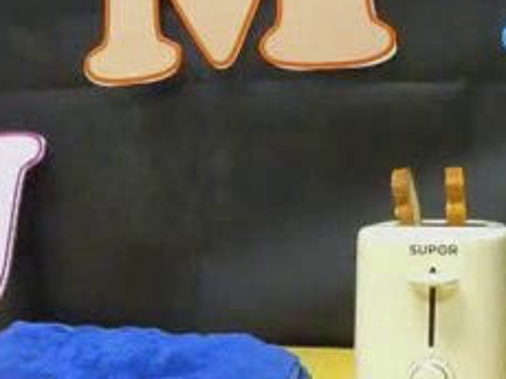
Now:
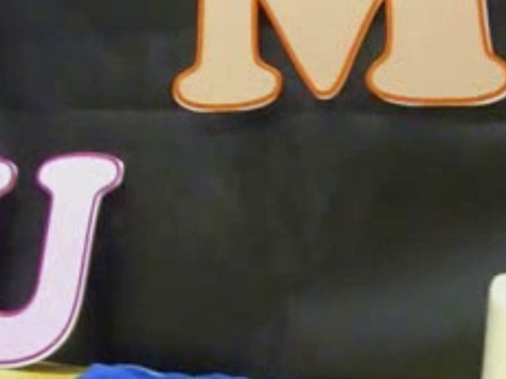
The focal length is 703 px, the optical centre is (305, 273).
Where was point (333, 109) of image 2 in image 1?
[231, 78]
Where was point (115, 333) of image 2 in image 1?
[44, 300]
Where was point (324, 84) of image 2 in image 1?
[221, 55]
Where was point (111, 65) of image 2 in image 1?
[32, 49]
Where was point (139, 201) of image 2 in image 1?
[61, 174]
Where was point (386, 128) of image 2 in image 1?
[281, 94]
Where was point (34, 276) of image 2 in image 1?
out of view
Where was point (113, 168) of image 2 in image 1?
[36, 145]
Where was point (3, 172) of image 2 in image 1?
out of view
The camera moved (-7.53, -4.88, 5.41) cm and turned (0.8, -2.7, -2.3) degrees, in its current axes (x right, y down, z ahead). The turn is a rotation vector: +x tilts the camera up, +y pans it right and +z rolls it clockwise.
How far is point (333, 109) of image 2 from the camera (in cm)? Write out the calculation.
Same point in image 1: (231, 78)
Lens distortion: too large to triangulate
Estimated depth ≈ 80.5 cm
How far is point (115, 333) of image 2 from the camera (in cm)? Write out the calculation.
Same point in image 1: (44, 300)
Lens distortion: too large to triangulate
Estimated depth ≈ 93.5 cm
